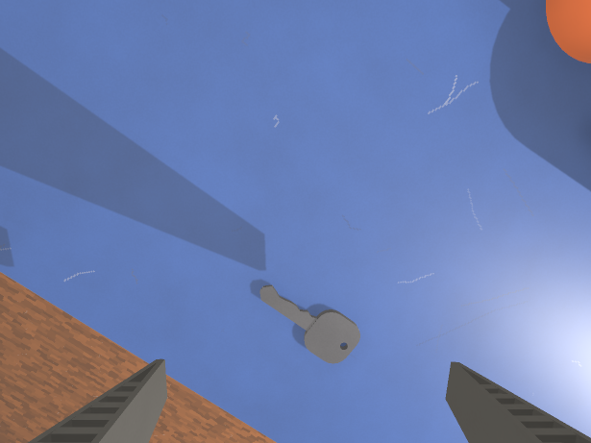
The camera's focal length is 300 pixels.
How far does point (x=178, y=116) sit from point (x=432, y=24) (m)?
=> 0.115
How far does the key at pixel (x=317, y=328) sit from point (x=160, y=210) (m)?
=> 0.093
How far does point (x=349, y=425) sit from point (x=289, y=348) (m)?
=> 0.056
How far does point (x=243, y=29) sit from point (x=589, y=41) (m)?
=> 0.138
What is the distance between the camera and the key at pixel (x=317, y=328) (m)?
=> 0.148
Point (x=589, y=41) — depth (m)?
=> 0.117
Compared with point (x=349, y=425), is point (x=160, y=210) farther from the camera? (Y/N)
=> N
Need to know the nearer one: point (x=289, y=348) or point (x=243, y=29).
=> point (x=243, y=29)
